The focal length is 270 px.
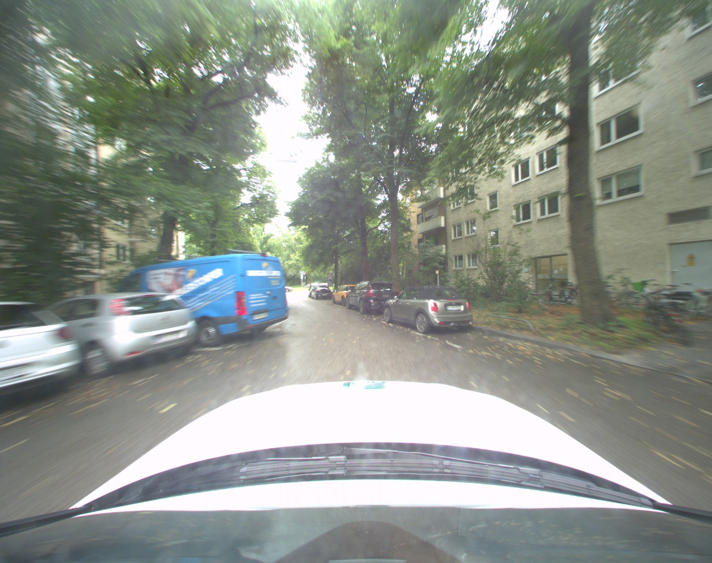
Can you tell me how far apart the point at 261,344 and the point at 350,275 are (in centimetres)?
2223

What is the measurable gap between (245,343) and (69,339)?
299 cm

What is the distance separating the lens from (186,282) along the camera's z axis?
7.02 metres

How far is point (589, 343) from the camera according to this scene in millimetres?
5940

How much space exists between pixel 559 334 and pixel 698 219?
1000cm

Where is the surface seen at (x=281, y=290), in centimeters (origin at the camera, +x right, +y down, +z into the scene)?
(-232, 31, 780)

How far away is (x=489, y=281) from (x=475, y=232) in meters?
9.05

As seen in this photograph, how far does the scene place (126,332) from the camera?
4737 mm

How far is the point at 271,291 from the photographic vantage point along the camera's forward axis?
7180 mm

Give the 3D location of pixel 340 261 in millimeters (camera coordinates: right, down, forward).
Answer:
(-2485, -2311, 32781)

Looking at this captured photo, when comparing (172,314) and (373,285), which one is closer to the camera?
(172,314)

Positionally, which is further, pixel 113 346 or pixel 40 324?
pixel 113 346

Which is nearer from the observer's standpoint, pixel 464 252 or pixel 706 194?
pixel 706 194

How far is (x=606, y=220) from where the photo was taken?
13.4 metres

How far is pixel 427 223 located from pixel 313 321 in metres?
20.7

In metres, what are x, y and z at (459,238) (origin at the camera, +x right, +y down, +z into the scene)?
(8.91, -3.72, 24.06)

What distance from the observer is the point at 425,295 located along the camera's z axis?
8348 millimetres

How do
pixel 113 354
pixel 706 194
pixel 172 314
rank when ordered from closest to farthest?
pixel 113 354 < pixel 172 314 < pixel 706 194

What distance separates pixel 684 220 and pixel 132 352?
1877cm

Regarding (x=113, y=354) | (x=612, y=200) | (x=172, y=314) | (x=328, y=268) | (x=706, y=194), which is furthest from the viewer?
(x=328, y=268)

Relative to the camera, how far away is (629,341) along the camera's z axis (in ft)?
19.1

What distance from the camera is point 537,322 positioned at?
813 centimetres

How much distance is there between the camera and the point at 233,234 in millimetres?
24272
